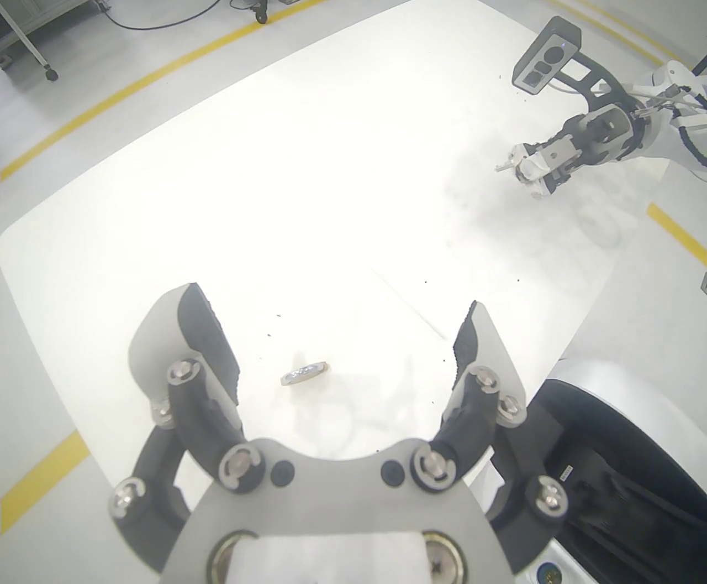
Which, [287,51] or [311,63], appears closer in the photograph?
[311,63]

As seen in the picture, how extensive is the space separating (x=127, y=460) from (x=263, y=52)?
200.2 cm

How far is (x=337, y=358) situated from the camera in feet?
0.900

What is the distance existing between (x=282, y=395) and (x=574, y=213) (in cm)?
44.7

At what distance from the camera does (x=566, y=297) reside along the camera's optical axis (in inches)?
12.25

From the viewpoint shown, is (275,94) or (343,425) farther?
(275,94)

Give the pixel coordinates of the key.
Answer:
[504, 166]

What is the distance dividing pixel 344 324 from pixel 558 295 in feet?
0.865

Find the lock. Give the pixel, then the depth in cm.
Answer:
[305, 375], 24.4 cm

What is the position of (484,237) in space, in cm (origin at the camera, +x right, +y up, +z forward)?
(17.8, 6.8, 32.9)

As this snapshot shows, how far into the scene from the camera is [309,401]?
26.0 cm

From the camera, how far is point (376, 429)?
10.05 inches

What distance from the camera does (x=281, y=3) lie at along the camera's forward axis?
1648mm

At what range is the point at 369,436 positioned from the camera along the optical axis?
25.3 centimetres

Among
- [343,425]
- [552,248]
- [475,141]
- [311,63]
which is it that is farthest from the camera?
[311,63]

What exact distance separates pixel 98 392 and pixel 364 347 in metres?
0.274

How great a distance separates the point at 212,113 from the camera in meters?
0.379

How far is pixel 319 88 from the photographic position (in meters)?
0.406

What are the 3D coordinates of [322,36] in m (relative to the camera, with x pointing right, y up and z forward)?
(-0.124, 1.547, 1.519)
